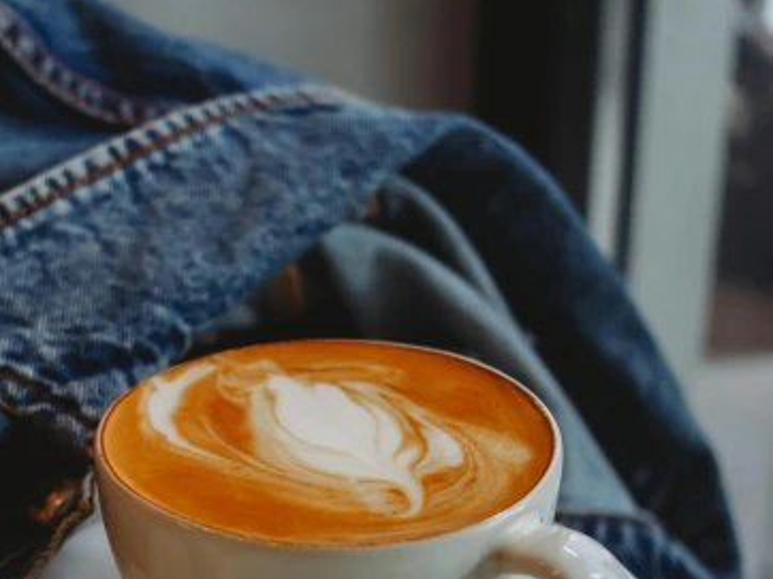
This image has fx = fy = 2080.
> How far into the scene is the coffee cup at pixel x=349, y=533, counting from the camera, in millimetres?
409 millimeters
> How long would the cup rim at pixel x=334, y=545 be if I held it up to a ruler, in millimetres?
97 millimeters
